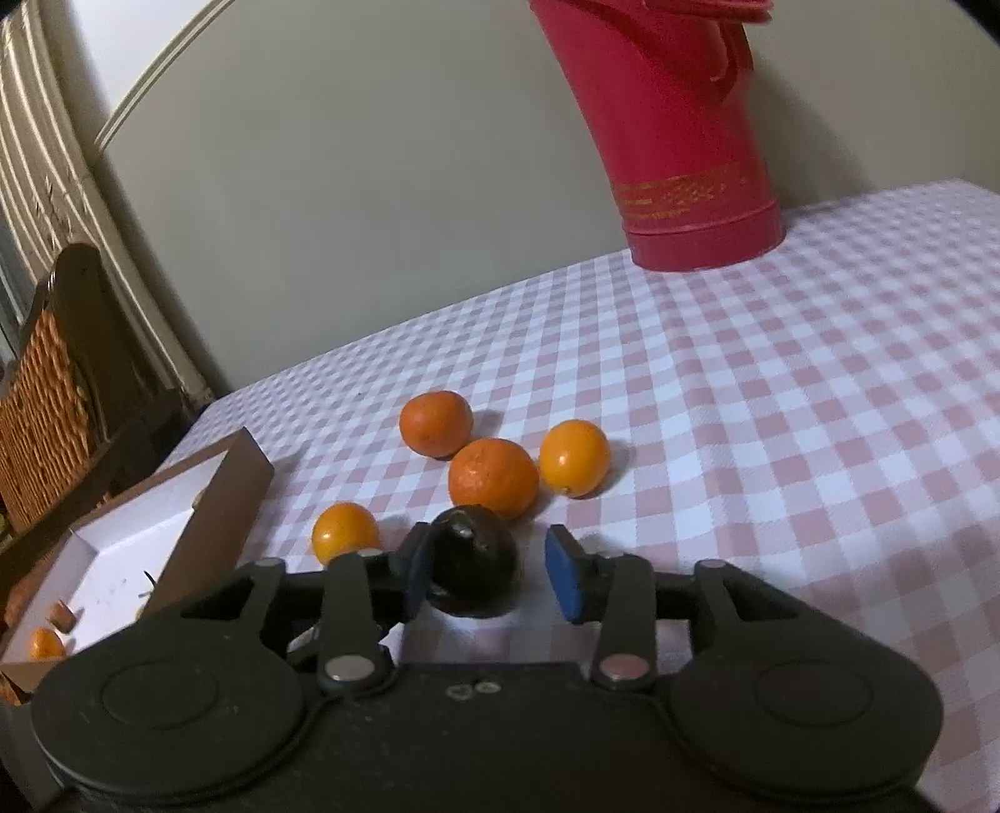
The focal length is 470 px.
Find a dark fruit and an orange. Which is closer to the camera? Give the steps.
Dark fruit: pixel (474, 577), depth ≈ 13.0 cm
Orange: pixel (494, 475), depth ≈ 18.8 cm
Comparison: 13.0 < 18.8
Closer to the camera: dark fruit
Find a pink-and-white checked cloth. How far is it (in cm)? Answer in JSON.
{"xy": [797, 410], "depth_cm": 17.5}
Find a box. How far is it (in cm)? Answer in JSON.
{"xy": [154, 531], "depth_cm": 35.3}
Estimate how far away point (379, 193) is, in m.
0.494
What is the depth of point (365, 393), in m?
0.403
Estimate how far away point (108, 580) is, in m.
0.318
